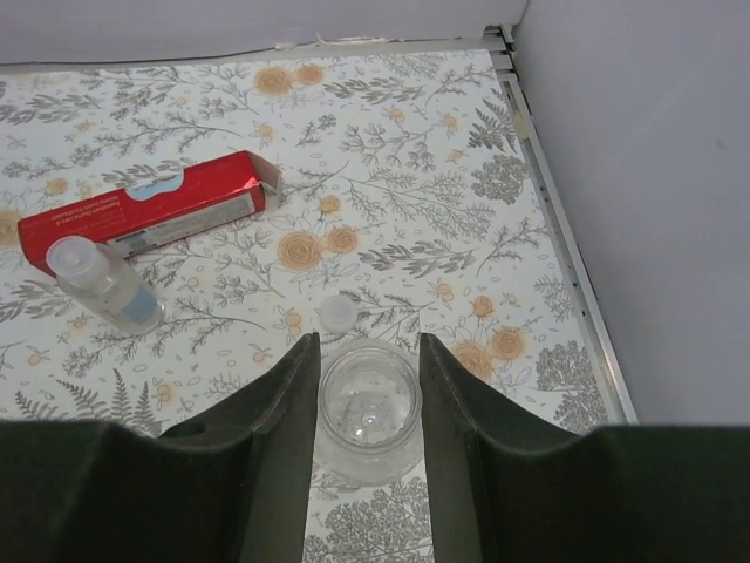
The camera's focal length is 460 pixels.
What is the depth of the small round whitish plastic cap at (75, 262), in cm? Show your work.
Actual size ≈ 2.8 cm
Endpoints: (61, 277), (94, 244)
Size in the image = √((94 − 61)² + (277 − 244)²) = 47 px
Depth = focal length × actual size ÷ size in the image = 460 × 2.8 ÷ 47 = 27.4 cm
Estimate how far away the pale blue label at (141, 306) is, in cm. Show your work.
Actual size ≈ 2.4 cm
Endpoints: (132, 319), (151, 293)
Size in the image = √((151 − 132)² + (319 − 293)²) = 32 px
Depth = focal length × actual size ÷ size in the image = 460 × 2.4 ÷ 32 = 34.5 cm
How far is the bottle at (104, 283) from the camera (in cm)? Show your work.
Actual size ≈ 4.0 cm
Endpoints: (88, 307), (123, 259)
Size in the image = √((123 − 88)² + (307 − 259)²) = 59 px
Depth = focal length × actual size ÷ size in the image = 460 × 4.0 ÷ 59 = 31.2 cm
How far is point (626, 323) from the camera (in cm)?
43.0
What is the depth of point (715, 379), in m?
0.345
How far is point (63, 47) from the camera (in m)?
0.479
